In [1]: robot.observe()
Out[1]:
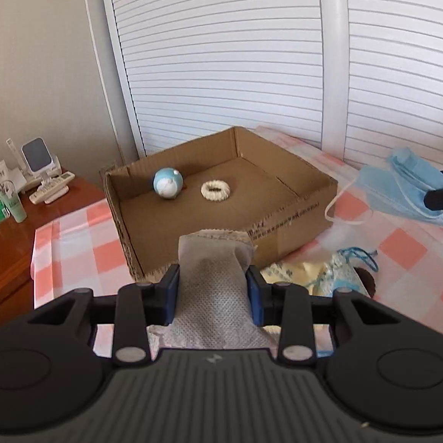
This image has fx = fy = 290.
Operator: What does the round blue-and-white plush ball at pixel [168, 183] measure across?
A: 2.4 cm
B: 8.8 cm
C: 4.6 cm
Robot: C: 4.6 cm
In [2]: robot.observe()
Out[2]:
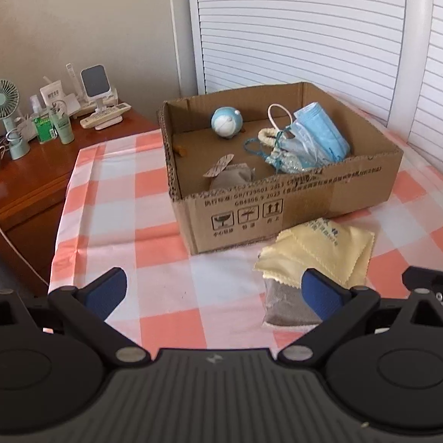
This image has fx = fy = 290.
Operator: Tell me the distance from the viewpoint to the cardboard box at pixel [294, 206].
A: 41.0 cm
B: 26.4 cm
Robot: B: 26.4 cm
